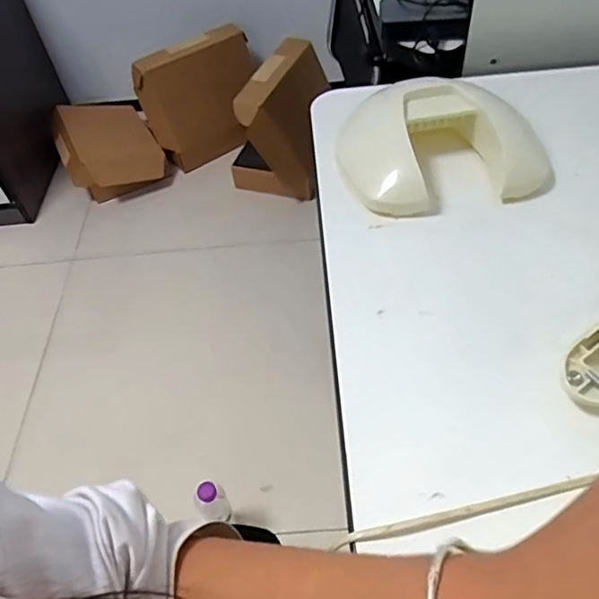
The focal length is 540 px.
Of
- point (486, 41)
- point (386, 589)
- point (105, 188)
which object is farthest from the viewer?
point (105, 188)

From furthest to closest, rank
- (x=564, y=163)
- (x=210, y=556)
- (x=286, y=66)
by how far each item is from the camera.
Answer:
(x=286, y=66) → (x=564, y=163) → (x=210, y=556)

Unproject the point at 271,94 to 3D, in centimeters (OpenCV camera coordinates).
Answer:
(-7.3, -52.8, 139.7)

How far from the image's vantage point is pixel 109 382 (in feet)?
5.60

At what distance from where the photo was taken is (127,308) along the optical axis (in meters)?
1.64

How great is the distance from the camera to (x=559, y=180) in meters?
0.52

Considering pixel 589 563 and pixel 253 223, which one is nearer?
pixel 589 563

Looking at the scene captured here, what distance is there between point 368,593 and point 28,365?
1.86 meters

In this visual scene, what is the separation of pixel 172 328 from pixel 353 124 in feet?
4.08

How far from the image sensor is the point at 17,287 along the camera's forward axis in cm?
158.5

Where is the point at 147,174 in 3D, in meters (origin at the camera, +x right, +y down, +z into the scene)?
(-0.470, -0.387, 1.678)

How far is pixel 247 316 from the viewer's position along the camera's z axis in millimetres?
1683

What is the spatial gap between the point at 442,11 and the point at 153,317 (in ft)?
4.06

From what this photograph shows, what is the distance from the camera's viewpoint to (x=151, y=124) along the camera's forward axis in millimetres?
1673

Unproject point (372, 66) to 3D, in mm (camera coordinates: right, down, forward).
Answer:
(123, -393, 916)

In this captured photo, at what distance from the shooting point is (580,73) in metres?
0.62

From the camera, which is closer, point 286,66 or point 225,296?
point 286,66

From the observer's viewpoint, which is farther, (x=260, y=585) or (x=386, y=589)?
(x=260, y=585)

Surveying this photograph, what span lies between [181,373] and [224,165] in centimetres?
67.2

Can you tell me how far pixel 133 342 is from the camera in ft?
5.48

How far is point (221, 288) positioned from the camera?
5.356ft

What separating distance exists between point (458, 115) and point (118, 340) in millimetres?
1386

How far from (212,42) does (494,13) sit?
115.5 cm
